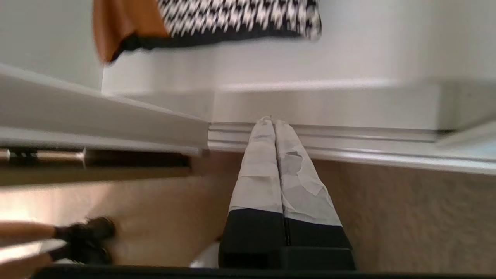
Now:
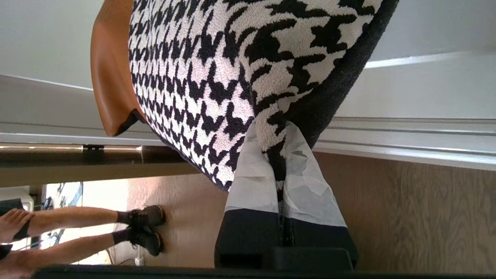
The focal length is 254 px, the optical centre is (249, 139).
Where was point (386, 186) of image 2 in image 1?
[337, 184]
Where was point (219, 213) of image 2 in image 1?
[179, 220]
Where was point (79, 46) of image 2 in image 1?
[58, 44]
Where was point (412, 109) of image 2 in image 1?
[358, 120]
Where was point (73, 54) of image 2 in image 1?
[52, 52]
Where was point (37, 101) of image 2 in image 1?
[7, 100]
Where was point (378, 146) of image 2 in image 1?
[332, 150]
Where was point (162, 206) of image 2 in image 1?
[110, 217]
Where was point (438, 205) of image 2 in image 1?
[377, 197]
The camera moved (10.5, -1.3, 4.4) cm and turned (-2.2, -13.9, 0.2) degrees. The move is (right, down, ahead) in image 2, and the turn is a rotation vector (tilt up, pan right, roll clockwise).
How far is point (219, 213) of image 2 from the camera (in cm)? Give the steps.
Same point in image 1: (179, 220)
Lens distortion: small
Corrected for the turn = (179, 220) rotated by (2.2, 13.9, -0.2) degrees = (243, 207)
Parallax in x = 243 - 219 = 24 px
Pixels from centre = 243 - 249 = -6 px
Depth = (focal length × move right - pixels from centre × move ahead) / parallax = (254 × 10.5 - (-6) × 4.4) / 24 = (2667 - (-26.4)) / 24 = 2693.4 / 24 = 112.2 cm
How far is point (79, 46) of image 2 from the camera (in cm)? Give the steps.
Same point in image 1: (58, 44)
Lens distortion: small
Corrected for the turn = (58, 44) rotated by (2.2, 13.9, -0.2) degrees = (139, 47)
Parallax in x = 139 - 79 = 60 px
Pixels from centre = 139 - 249 = -110 px
Depth = (focal length × move right - pixels from centre × move ahead) / parallax = (254 × 10.5 - (-110) × 4.4) / 60 = (2667 - (-484)) / 60 = 3151 / 60 = 52.5 cm
